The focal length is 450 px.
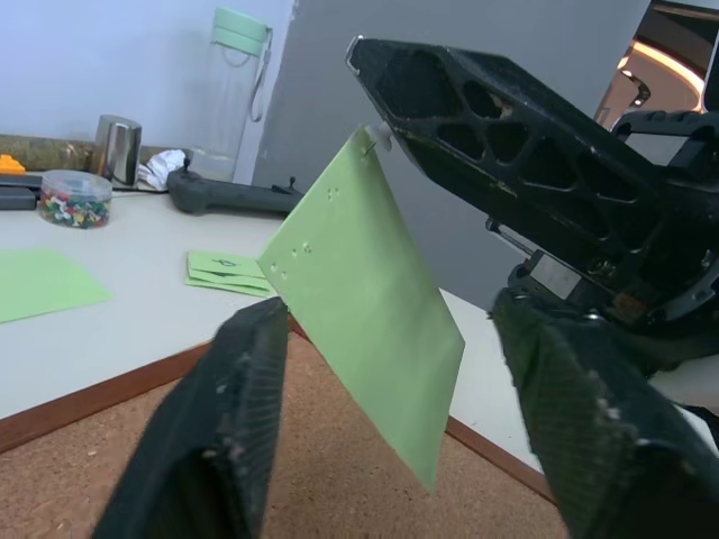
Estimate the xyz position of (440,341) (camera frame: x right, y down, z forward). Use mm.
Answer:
(28, 24, 152)

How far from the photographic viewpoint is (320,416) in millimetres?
274

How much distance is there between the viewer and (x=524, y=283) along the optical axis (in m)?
0.136

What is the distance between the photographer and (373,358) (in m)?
0.116

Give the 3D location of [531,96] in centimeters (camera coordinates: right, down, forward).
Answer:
(3.4, -3.4, 8.6)

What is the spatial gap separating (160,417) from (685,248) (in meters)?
0.104

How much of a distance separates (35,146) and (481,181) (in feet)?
1.960

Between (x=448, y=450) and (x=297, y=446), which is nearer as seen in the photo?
(x=297, y=446)

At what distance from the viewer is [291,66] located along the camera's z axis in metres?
0.814

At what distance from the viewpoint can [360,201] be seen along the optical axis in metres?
0.115

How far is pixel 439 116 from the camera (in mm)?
87

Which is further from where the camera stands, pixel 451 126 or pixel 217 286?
pixel 217 286

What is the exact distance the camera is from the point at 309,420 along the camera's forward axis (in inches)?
10.52

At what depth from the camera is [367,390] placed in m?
0.113

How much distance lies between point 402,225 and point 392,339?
3.4 cm

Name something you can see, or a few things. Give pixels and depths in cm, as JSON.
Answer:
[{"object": "green note", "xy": [365, 299], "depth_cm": 11.5}]

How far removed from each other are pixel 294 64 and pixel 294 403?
709 mm

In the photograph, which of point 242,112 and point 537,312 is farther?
point 242,112
